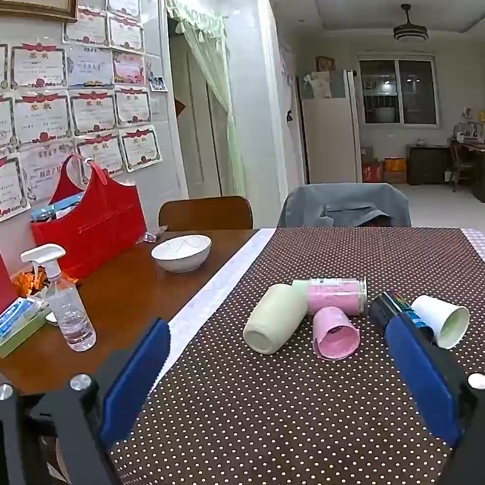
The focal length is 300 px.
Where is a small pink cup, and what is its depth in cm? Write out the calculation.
Pixel: (335, 333)
Edges: (312, 334), (359, 332)
Span in pixels = √((359 − 312)² + (334 − 332)²) = 47 px
Real span ≈ 6.9 cm
Distance = focal length × real span ÷ span in pixels = 300 × 6.9 ÷ 47 = 44.0 cm
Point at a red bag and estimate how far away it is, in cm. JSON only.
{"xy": [88, 223], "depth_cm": 81.2}
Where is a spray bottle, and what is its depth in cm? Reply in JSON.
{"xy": [66, 301], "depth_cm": 45.4}
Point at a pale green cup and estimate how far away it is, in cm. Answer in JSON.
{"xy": [275, 319], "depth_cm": 44.5}
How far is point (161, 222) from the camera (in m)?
1.264
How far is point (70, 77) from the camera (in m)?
0.854
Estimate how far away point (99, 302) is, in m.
0.650
